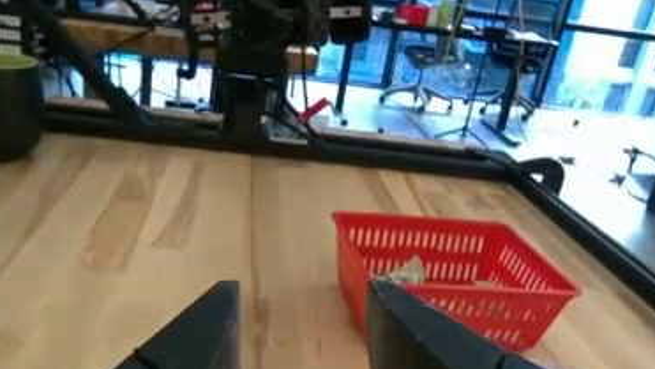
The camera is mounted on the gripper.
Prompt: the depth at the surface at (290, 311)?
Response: 41.7 centimetres

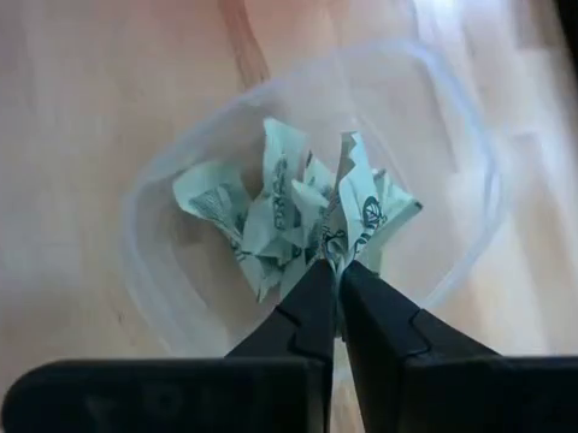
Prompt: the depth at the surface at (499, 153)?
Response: 22.6 centimetres

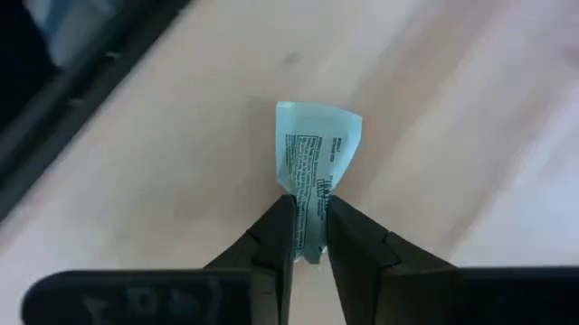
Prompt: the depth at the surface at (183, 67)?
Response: 10.7 centimetres

